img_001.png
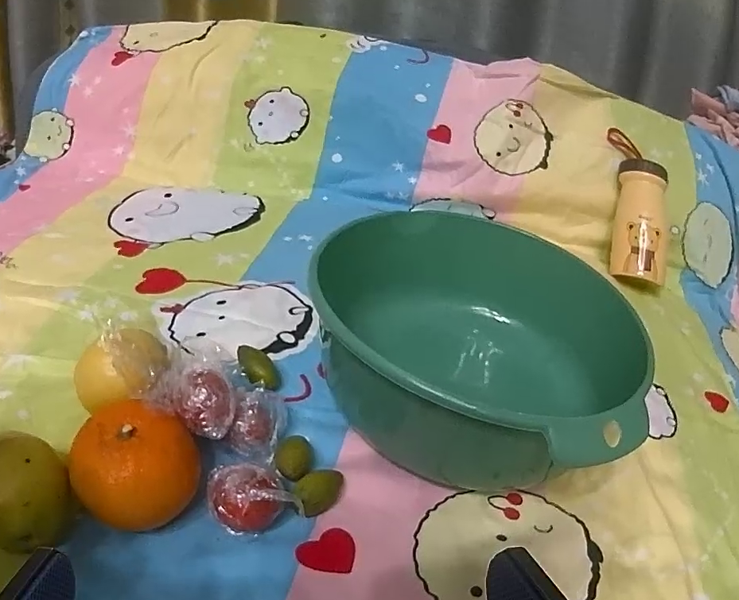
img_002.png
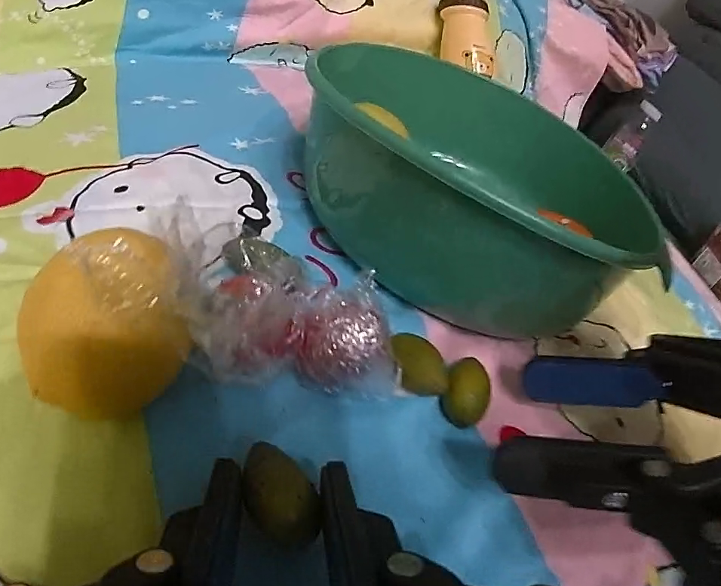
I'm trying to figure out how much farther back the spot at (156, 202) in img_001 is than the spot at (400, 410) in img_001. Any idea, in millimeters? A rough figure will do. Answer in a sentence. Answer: The camera's distance to the spot at (156, 202) in img_001 is greater than its distance to the spot at (400, 410) in img_001 by 295 millimeters.
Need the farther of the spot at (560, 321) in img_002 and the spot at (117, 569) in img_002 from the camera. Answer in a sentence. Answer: Checking the spot at (560, 321) in img_002 against the spot at (117, 569) in img_002, the farther from the camera turns out to be the spot at (560, 321) in img_002.
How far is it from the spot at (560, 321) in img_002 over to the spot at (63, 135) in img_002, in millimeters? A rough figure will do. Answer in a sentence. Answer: The actual distance between the spot at (560, 321) in img_002 and the spot at (63, 135) in img_002 is close to 290 millimeters.
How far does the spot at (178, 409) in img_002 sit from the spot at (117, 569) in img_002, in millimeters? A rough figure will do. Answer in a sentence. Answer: The distance separating the spot at (117, 569) in img_002 and the spot at (178, 409) in img_002 is roughly 73 millimeters.
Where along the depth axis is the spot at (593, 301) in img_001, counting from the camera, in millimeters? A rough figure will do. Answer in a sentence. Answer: The spot at (593, 301) in img_001 sits 315 millimeters from the camera.
